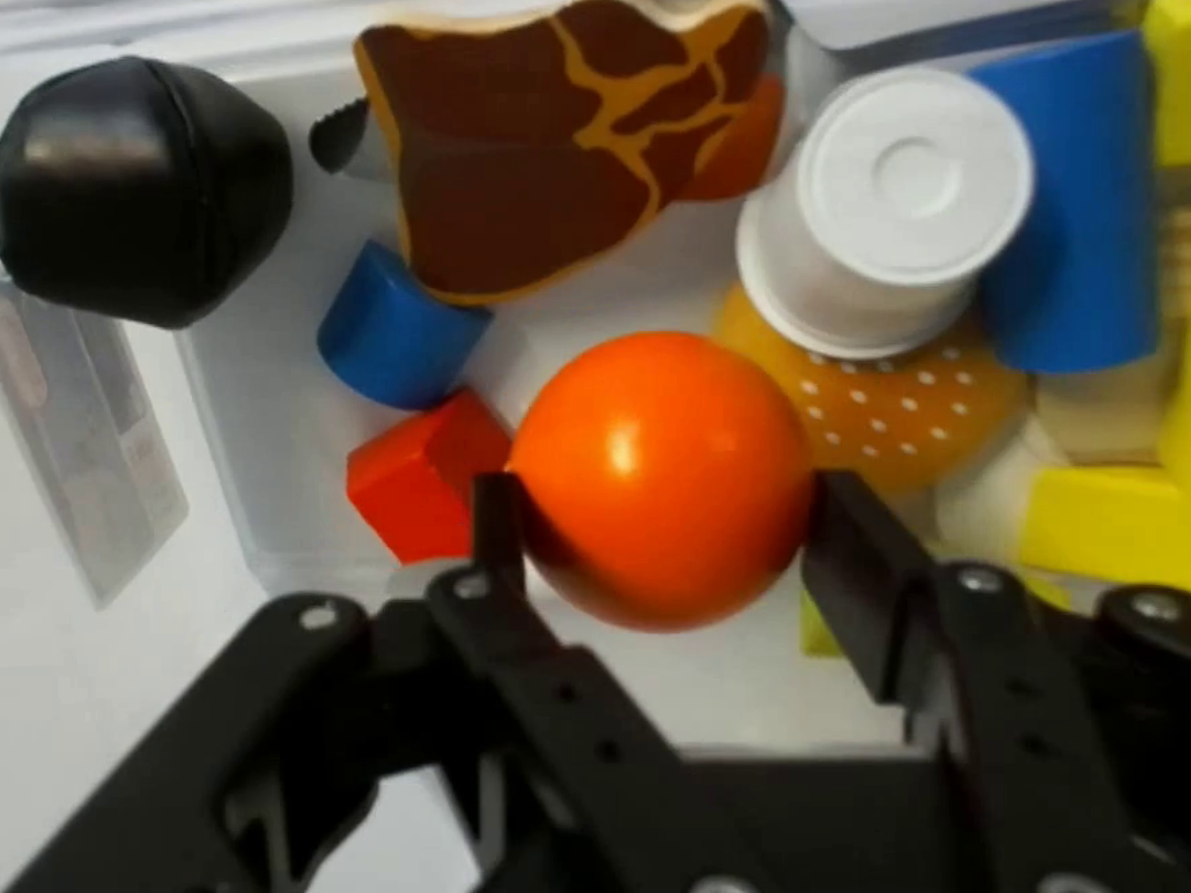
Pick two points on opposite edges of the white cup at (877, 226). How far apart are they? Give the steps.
True size ≈ 5.9 cm
Endpoints: (787, 338), (988, 91)
Size in the image = √((988 − 787)² + (338 − 91)²) = 318 px
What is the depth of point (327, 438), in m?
0.27
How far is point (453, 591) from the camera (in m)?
0.12
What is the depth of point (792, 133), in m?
0.19
